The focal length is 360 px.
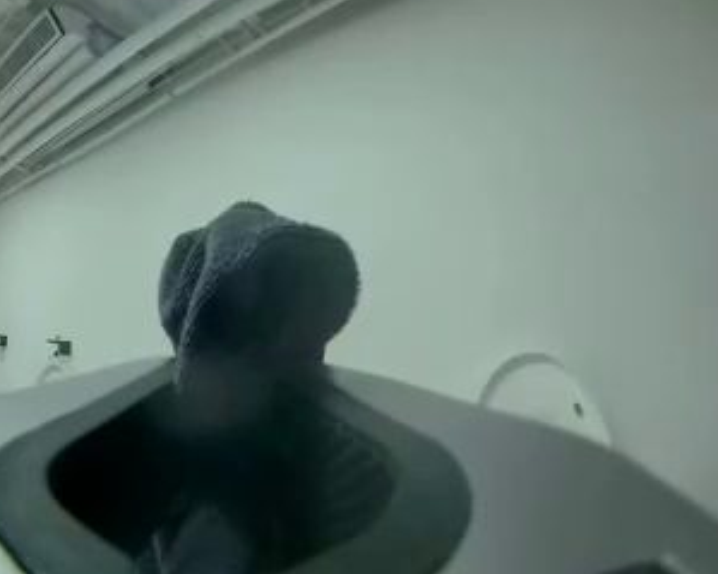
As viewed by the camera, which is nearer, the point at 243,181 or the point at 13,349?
the point at 243,181

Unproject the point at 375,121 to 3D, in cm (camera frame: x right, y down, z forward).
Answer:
(9.4, -64.1, 137.7)

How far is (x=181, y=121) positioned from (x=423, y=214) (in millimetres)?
1395

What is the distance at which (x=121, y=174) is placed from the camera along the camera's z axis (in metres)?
1.805

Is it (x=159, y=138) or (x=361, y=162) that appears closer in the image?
(x=361, y=162)

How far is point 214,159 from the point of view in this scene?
1.594 meters

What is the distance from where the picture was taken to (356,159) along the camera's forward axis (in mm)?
1393

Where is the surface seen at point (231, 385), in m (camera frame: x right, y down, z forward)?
(-0.032, 0.027, 0.093)

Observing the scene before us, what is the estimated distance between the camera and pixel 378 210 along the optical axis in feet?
4.455

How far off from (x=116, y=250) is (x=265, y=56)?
4.571 ft

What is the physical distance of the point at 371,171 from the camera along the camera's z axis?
54.02 inches

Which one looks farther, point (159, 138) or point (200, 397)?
point (159, 138)

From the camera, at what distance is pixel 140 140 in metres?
1.772

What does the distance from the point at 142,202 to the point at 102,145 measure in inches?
28.59

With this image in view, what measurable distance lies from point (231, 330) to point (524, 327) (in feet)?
4.106

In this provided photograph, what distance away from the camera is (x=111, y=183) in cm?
182.7

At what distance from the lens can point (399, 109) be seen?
1352mm

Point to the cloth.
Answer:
(255, 279)
